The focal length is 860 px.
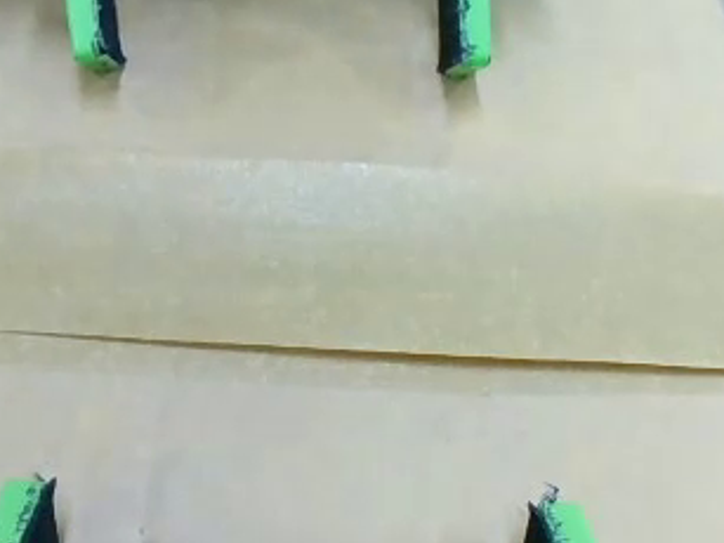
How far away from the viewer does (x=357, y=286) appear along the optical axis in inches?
7.22

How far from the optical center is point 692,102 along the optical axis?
0.227 metres

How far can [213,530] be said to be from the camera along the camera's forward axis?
15.2 centimetres

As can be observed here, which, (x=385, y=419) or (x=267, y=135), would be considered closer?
(x=385, y=419)

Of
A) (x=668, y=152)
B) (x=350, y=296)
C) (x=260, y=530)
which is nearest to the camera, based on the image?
(x=260, y=530)

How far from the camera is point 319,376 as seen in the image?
171 mm

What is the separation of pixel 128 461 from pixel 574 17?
176 mm

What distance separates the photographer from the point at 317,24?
8.91 inches

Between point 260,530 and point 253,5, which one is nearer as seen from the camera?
point 260,530

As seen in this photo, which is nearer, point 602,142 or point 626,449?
point 626,449

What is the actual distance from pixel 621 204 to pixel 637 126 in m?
0.029

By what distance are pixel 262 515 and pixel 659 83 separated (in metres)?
0.161

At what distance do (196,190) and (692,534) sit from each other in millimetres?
132

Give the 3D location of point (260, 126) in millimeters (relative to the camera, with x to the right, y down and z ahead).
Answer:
(-24, -35, 204)

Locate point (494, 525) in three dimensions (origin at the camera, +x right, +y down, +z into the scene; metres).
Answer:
(0.026, 0.048, 0.159)

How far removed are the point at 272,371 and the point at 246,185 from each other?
47 millimetres

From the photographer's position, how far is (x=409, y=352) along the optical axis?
17.6 cm

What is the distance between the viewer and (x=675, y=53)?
23.8 cm

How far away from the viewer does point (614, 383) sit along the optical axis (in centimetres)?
17.8

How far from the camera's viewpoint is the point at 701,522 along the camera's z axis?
16.3cm

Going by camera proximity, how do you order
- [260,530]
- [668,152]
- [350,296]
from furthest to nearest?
[668,152]
[350,296]
[260,530]

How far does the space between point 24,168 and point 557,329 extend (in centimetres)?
12.8

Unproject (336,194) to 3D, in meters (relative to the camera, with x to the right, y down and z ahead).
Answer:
(-0.006, -0.018, 0.196)
